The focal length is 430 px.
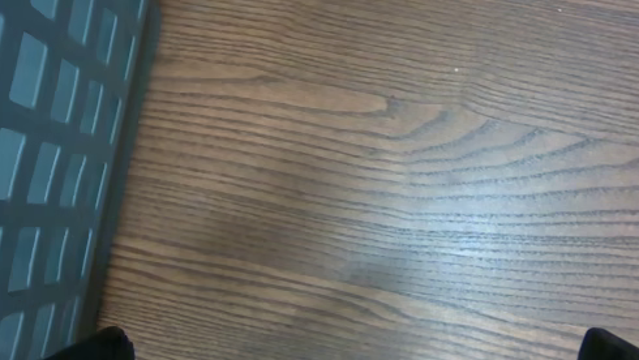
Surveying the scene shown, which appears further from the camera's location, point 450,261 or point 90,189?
point 450,261

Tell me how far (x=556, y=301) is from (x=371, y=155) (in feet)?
0.492

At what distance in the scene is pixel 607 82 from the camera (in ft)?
0.890

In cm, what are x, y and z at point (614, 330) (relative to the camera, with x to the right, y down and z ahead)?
(18.5, 9.4, 24.7)

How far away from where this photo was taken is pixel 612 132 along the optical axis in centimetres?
26.6

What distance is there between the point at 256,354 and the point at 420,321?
0.347ft

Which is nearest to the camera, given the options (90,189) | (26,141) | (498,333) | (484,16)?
(26,141)

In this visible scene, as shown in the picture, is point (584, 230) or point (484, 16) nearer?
point (584, 230)

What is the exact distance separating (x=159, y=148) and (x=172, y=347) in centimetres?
13.0

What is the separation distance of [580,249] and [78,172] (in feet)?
0.956

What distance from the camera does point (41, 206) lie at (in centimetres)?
18.9

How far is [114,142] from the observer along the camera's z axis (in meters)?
0.250

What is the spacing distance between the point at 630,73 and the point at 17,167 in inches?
13.63

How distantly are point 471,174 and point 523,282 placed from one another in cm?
7.6

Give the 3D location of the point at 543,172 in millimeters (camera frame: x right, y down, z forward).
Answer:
(146, -5, 266)

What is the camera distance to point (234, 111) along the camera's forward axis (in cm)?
29.1

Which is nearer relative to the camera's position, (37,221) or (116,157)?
(37,221)

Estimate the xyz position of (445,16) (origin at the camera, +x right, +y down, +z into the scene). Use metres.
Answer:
(0.086, -0.111, 0.288)

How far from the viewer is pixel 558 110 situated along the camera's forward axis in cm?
27.1

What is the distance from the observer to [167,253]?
280 mm

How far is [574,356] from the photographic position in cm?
8.0

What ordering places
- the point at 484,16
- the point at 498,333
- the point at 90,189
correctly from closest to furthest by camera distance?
the point at 90,189, the point at 498,333, the point at 484,16

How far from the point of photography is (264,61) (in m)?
0.295
